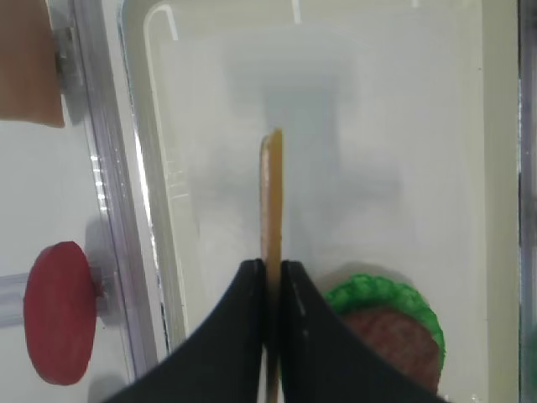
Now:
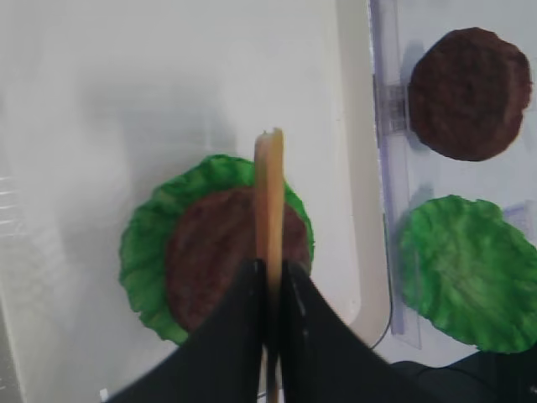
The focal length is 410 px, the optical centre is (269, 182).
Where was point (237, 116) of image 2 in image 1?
[378, 229]
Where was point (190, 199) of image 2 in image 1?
[335, 311]
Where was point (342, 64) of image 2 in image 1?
[487, 177]
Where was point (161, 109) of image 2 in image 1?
[313, 226]
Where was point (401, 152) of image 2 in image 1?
out of view
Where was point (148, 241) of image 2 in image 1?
hidden
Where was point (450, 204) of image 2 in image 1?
out of view
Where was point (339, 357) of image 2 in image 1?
on the gripper
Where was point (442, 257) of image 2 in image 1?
out of view
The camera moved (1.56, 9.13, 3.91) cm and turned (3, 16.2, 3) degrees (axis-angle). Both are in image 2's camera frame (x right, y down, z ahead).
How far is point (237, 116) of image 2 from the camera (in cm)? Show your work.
Match in image 1: (378, 229)
Lens distortion: small
With the camera's turn undone = (378, 229) rotated by (-3, -16.2, -3) degrees = (263, 246)
Disparity in y = 246 − 116 = 130 px
Pixels from centre = 246 − 182 = 64 px
Depth = (focal length × move down − pixels from centre × move ahead) ÷ disparity = (410 × 9.13 − 64 × 3.91) ÷ 130 = (3743.3 − 250.24) ÷ 130 = 3493.06 ÷ 130 = 26.9 cm
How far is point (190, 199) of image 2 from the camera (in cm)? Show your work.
Match in image 1: (335, 311)
Lens distortion: small
With the camera's turn undone = (335, 311) rotated by (-3, -16.2, -3) degrees = (226, 333)
Disparity in y = 333 − 199 = 134 px
Pixels from centre = 333 − 182 = 151 px
Depth = (focal length × move down − pixels from centre × move ahead) ÷ disparity = (410 × 9.13 − 151 × 3.91) ÷ 134 = (3743.3 − 590.41) ÷ 134 = 3152.89 ÷ 134 = 23.5 cm
